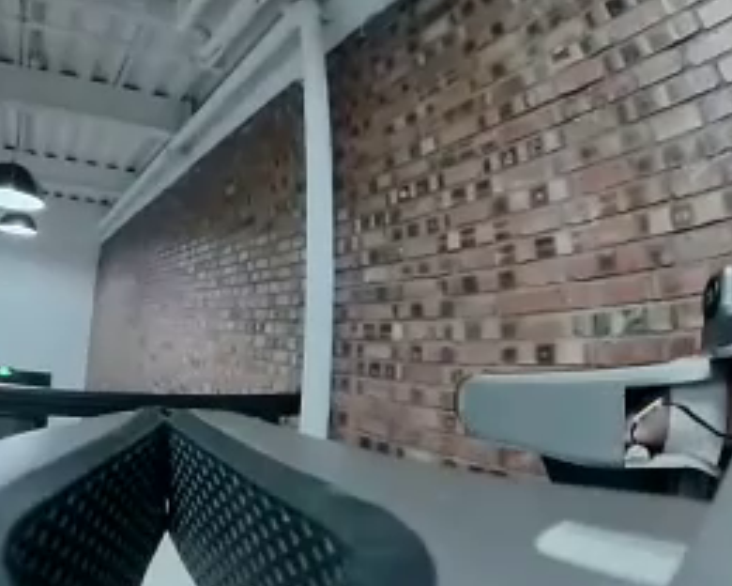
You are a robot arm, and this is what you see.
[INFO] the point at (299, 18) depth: 1.56 metres.
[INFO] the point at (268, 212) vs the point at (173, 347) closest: The point at (268, 212).
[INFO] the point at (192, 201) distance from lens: 2.84 metres.
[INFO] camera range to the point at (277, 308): 1.92 metres.
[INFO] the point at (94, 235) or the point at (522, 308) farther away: The point at (94, 235).
